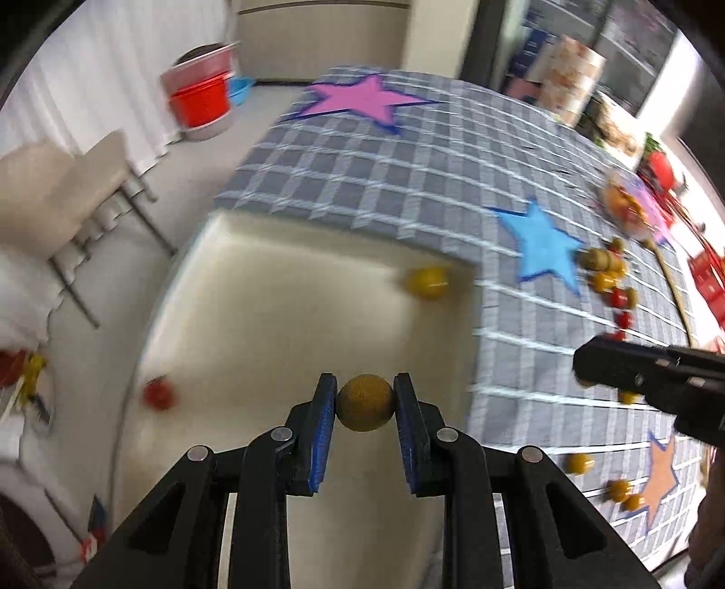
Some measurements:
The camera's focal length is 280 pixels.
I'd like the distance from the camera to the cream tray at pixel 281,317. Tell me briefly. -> 19.5 centimetres, roughly.
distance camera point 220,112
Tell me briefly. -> Point 220,112 sits about 106.2 centimetres away.
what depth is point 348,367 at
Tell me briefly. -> Close to 18.4 centimetres.
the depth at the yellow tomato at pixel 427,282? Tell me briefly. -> I'd say 19.7 centimetres.
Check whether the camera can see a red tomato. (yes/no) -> yes
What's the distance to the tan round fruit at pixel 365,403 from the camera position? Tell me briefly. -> Its depth is about 10.9 centimetres.
